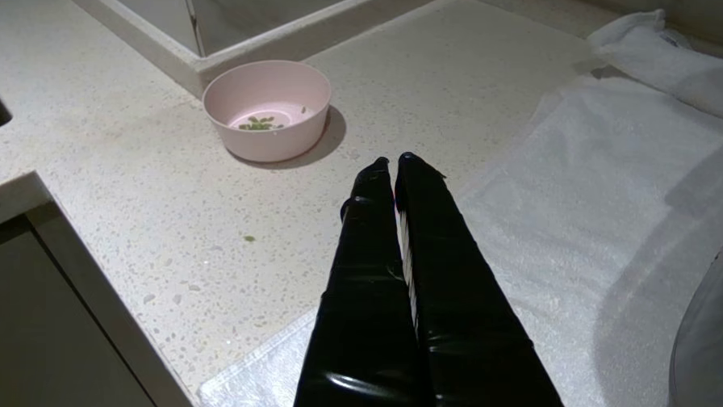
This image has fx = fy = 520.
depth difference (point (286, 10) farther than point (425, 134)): 8 centimeters
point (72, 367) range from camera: 66 centimeters
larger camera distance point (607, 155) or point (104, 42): point (104, 42)
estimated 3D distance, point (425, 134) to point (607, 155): 16 centimeters
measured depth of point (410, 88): 56 centimeters
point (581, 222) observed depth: 41 centimeters
